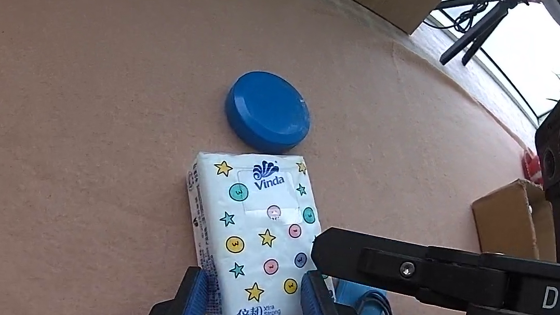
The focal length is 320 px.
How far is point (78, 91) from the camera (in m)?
0.137
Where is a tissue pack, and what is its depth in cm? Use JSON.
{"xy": [254, 244], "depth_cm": 11.9}
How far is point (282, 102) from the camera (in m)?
0.178
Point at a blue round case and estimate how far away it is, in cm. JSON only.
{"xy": [267, 119], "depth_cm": 16.8}
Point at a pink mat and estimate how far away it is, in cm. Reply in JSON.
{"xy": [20, 150], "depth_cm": 11.5}
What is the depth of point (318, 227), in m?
0.135
